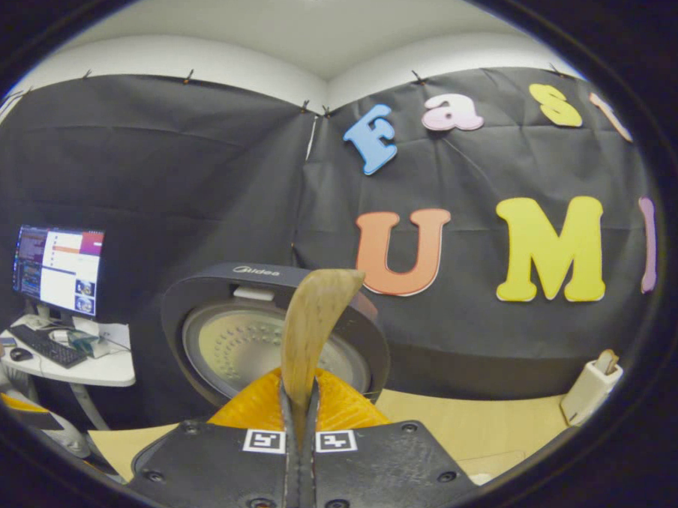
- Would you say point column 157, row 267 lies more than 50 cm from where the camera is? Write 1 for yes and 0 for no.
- 1
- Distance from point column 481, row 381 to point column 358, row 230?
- Approximately 72.3 cm.
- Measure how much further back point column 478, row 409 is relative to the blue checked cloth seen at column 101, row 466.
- I can't see the blue checked cloth here.
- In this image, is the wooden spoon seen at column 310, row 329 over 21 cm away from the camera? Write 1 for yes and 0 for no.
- 0
